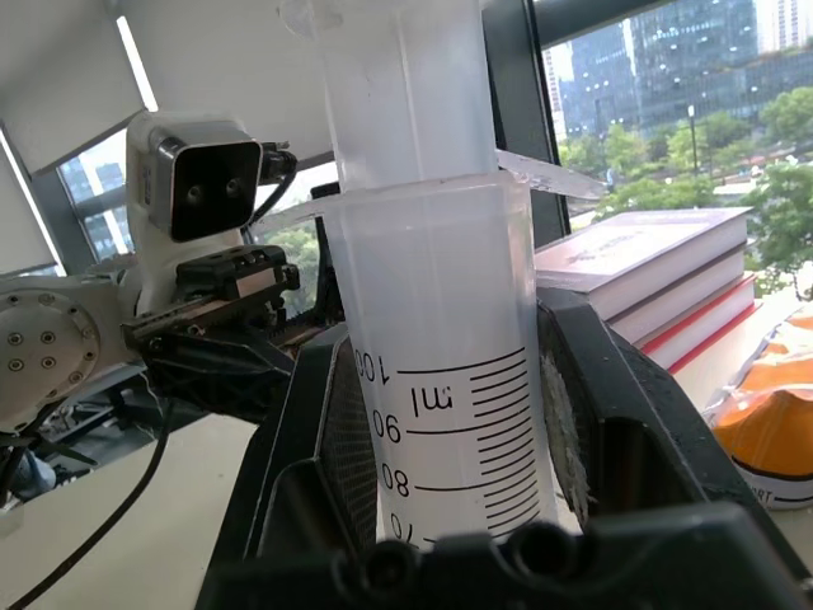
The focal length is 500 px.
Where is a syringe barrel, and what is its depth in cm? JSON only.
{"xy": [433, 254], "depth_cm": 7.6}
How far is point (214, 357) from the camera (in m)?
0.16
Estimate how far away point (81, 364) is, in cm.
23.3
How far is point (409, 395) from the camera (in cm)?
8.1
